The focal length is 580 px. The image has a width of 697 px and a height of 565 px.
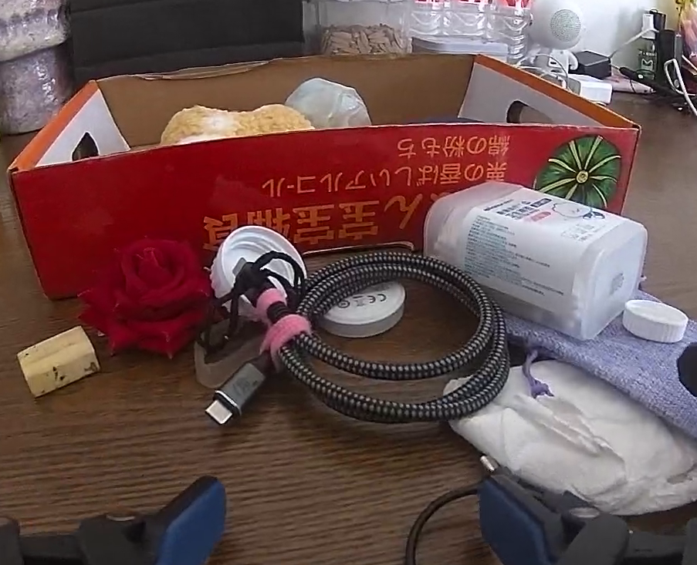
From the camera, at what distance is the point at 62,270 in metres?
0.255

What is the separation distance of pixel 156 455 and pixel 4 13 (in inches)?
21.65

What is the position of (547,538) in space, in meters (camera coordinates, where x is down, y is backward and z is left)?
(0.047, -0.095, -0.037)

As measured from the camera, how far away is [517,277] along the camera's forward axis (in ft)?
0.725

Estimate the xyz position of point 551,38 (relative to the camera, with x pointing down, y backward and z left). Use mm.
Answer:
(-342, -710, -275)

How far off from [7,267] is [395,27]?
49.2 centimetres

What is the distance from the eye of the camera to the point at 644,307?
22.1 cm

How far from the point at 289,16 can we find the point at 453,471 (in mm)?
541

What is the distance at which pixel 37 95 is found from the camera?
0.558 meters

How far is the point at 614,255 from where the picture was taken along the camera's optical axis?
211 mm

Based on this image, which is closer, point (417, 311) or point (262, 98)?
point (417, 311)

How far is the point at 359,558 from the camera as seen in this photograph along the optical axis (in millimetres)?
148

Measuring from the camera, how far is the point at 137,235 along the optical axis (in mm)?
255

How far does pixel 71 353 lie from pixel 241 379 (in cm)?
7.4

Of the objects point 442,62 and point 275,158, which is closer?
point 275,158

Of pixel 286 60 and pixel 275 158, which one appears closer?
pixel 275 158

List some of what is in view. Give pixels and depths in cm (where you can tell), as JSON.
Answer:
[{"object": "red cardboard box", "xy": [326, 201], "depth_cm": 26.9}, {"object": "striped coiled cable", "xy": [404, 355]}, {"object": "black ring", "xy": [427, 556]}, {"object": "cork", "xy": [60, 361], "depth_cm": 20.5}]

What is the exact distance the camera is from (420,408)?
0.581 feet
